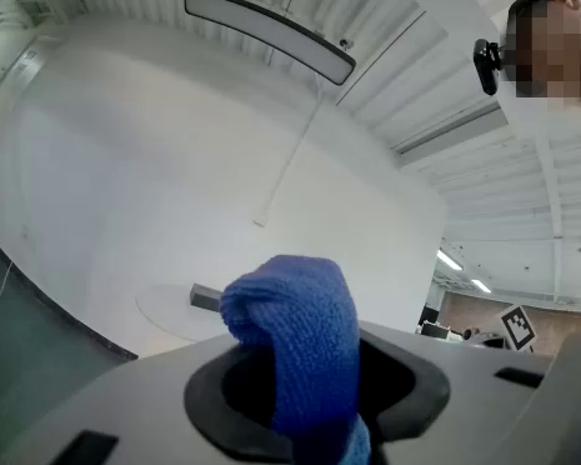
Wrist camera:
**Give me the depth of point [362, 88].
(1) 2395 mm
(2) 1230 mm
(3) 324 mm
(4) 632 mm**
2

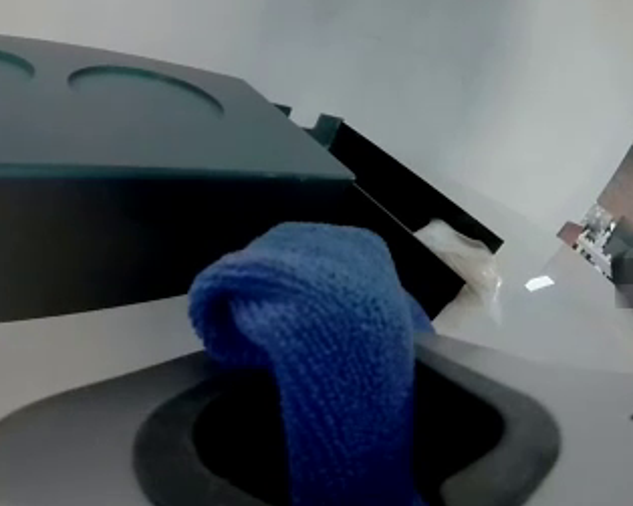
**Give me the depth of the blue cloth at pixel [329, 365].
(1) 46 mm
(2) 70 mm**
2

